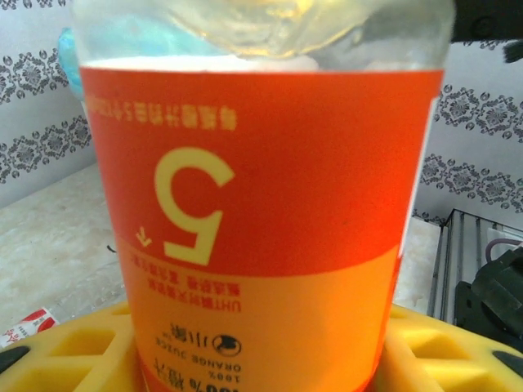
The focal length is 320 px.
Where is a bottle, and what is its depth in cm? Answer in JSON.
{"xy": [258, 126], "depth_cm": 3.8}
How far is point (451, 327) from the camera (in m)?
0.073
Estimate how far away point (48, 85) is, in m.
0.589
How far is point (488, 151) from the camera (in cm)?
58.6
